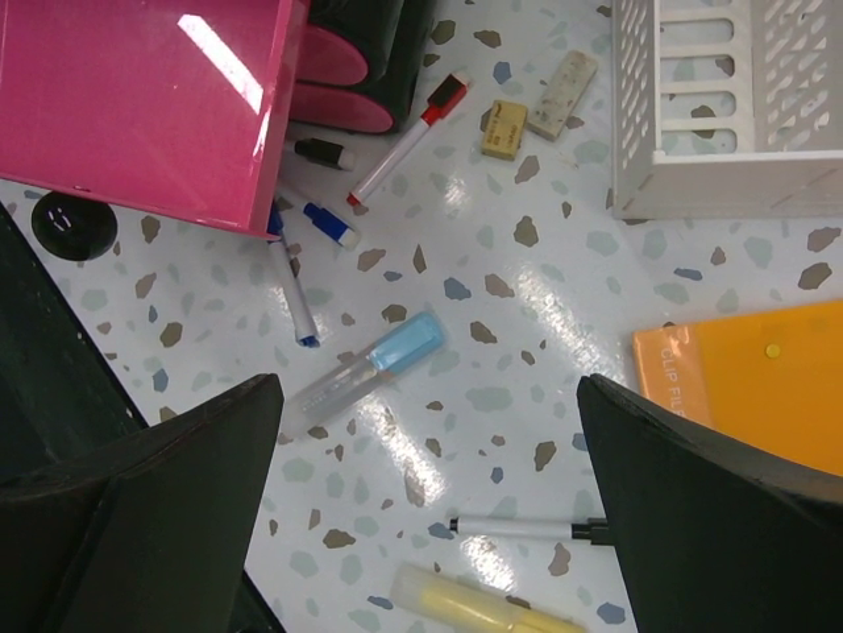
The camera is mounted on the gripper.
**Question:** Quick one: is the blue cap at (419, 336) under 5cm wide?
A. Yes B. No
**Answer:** A.

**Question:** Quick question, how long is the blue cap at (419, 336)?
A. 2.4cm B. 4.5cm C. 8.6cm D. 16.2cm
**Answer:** B.

